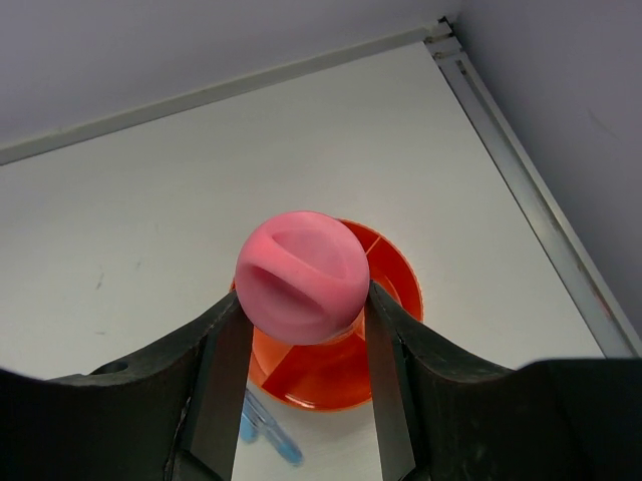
The depth of pixel column 287, row 373 is 294 mm.
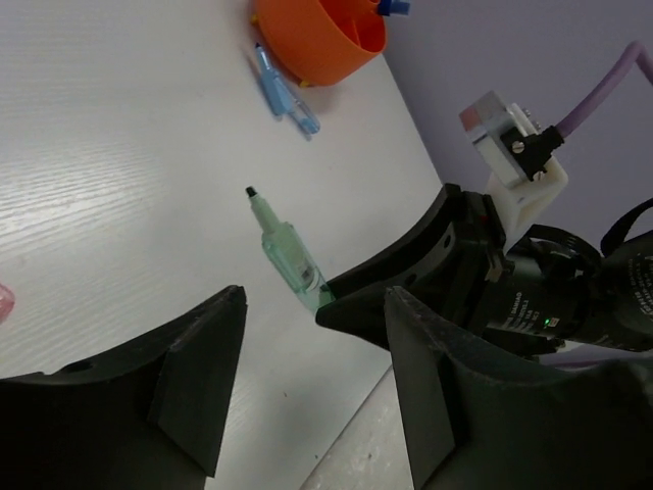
The depth of pixel column 36, row 233 is 246 mm.
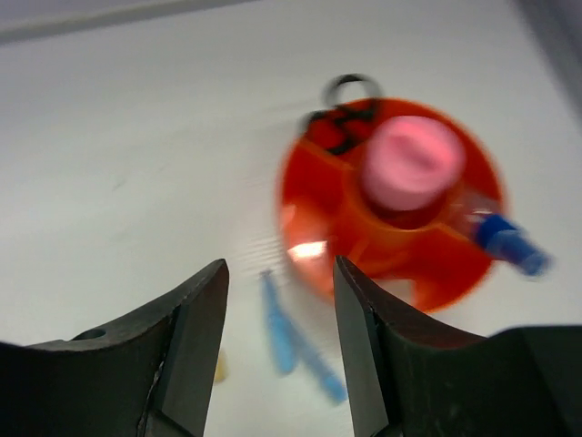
The depth of pixel column 282, row 297 is 299 mm.
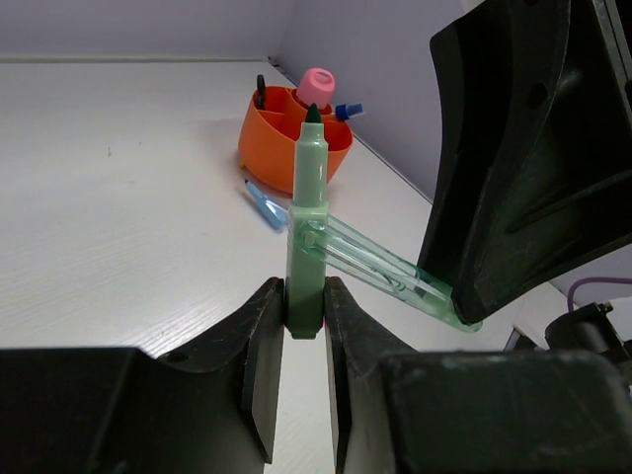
The depth of pixel column 416, row 366 is 33 mm.
